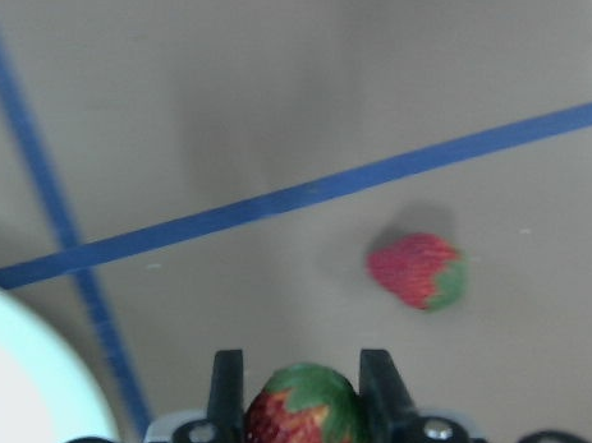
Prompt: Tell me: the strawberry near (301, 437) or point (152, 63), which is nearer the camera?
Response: The strawberry near (301, 437).

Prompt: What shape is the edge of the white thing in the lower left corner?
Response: Its visible edge is curved.

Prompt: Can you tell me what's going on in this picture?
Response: A gripper's dark fingers are around a red and green strawberry-like object, with another one lying on a pale surface marked with crossing blue lines and a white rounded object at the lower left.

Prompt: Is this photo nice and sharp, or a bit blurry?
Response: A bit blurry

